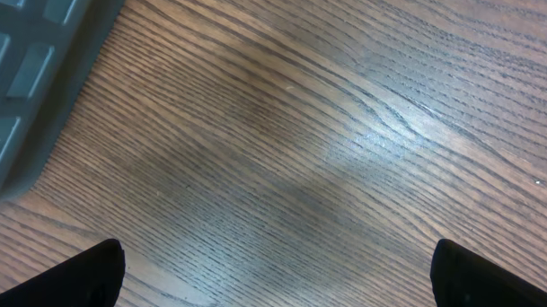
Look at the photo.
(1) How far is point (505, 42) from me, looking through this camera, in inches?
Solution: 6.0 in
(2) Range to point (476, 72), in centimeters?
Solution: 15.5 cm
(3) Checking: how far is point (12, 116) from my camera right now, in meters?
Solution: 0.128 m
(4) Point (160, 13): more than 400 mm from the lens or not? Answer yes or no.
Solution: no
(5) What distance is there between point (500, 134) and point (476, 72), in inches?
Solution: 1.4 in
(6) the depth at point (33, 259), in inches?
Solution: 7.7 in
